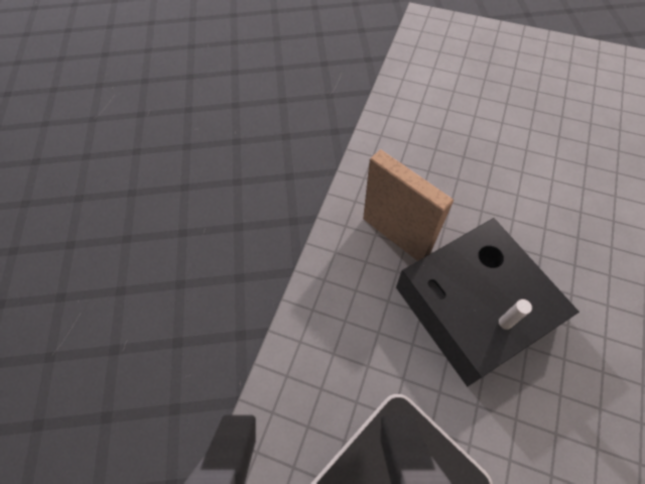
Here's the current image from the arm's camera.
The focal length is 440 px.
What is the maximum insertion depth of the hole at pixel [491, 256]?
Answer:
About 1.6 cm
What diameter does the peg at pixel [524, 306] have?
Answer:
About 0.8 cm
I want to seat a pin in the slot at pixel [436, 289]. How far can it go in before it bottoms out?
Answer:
About 0.4 cm
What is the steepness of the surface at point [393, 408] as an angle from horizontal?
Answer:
About 0°
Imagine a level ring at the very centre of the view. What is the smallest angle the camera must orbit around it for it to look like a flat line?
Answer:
About 62°
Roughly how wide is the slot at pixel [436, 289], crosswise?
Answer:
About 0.6 cm
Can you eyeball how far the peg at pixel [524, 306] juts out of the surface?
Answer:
About 2.9 cm
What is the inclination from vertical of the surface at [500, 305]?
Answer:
About 90°
